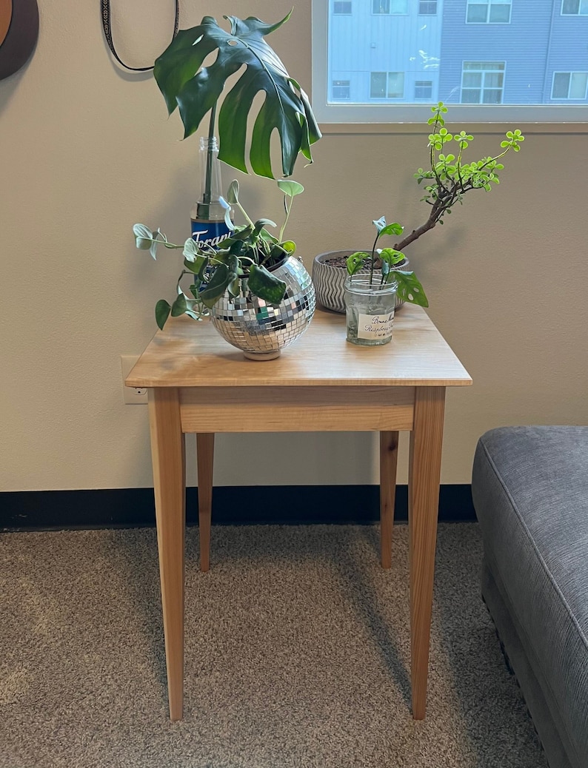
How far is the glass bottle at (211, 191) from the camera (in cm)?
108.5
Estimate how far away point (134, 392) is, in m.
1.471
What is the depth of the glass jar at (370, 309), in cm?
100.8
